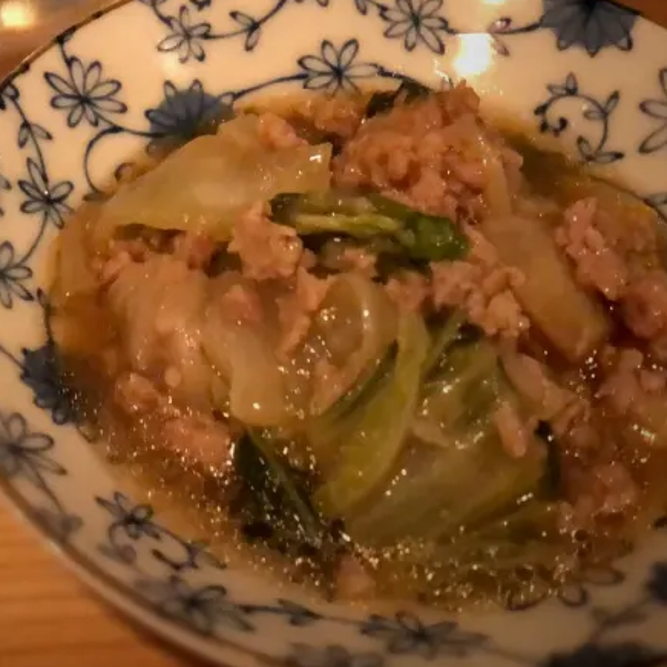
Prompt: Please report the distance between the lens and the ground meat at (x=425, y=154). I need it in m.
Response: Estimated at 0.352 m.

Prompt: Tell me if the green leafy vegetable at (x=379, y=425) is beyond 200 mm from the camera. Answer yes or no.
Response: yes

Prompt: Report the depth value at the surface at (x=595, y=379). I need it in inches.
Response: About 13.3 in.

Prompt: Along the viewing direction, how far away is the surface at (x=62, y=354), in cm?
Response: The depth is 33.6 cm.

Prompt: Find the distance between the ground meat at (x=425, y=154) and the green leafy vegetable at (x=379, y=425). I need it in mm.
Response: Somewhere around 60 mm.

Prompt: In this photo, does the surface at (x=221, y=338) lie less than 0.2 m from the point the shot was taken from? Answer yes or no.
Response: no

